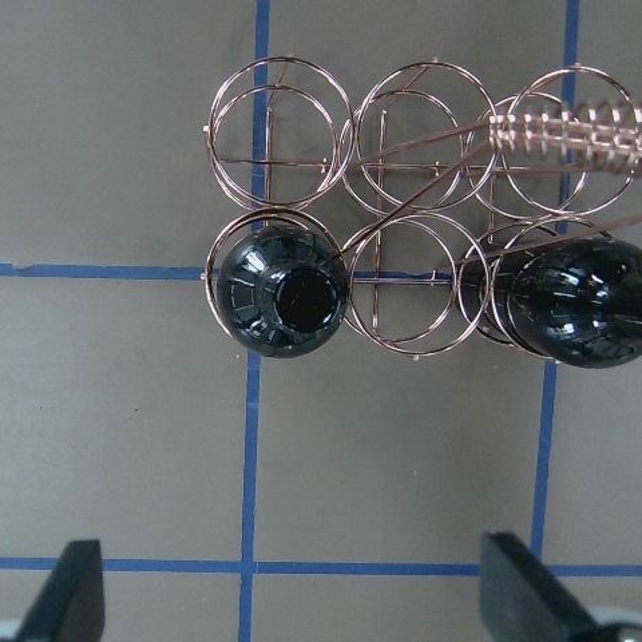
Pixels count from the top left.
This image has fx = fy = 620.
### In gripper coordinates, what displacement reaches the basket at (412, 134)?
0.119 m right, 0.172 m up, 0.334 m forward.

